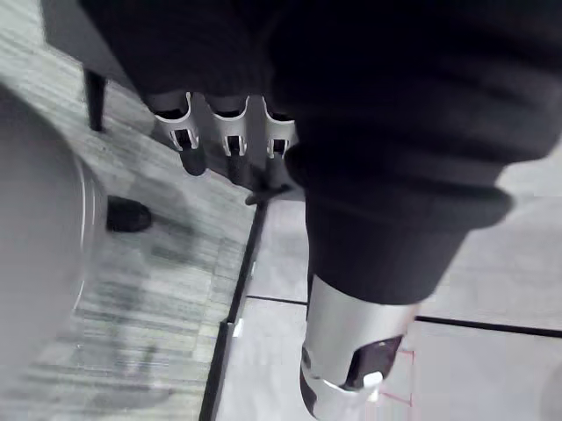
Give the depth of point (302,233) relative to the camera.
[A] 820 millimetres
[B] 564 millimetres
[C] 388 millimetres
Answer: B
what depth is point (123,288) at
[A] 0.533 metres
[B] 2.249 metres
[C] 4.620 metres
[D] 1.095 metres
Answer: A
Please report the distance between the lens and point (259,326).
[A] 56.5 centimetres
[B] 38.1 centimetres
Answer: A
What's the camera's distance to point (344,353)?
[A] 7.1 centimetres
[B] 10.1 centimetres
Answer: A
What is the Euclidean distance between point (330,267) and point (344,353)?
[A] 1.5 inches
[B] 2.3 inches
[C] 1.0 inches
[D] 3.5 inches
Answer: C
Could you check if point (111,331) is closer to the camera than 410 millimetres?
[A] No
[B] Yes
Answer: A
